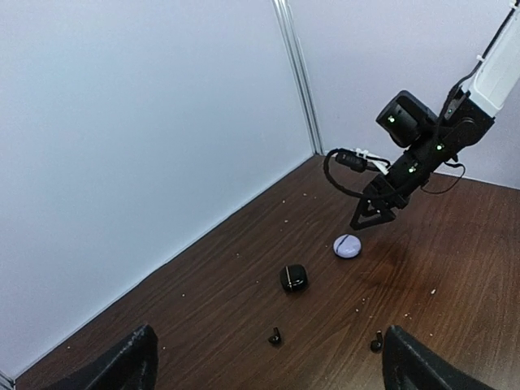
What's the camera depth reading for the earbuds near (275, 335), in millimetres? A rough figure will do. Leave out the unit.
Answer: 372
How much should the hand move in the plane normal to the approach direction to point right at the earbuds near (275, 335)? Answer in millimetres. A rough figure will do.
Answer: 10 to the right; 245 down
